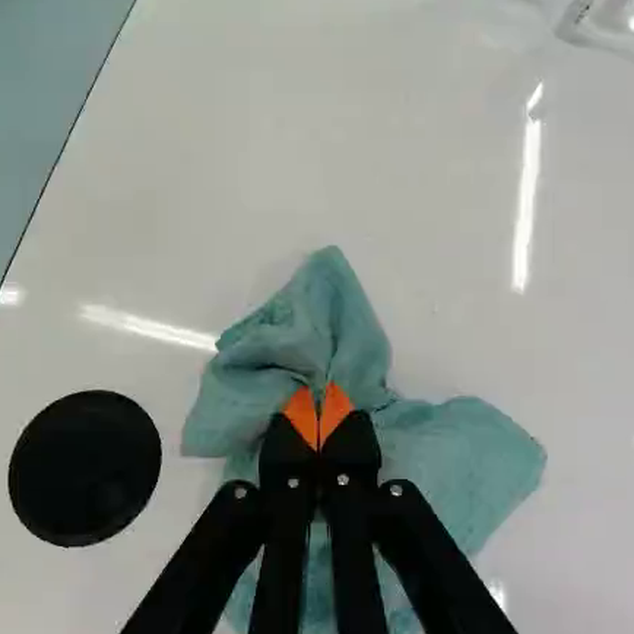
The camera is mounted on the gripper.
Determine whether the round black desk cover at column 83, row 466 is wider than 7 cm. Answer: yes
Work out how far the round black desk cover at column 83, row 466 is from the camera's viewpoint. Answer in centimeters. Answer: That's 20.9 cm.
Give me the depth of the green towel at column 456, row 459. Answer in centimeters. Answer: I'd estimate 20.0 cm.
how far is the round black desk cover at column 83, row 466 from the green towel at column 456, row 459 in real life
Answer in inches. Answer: It comes to 8.7 in.
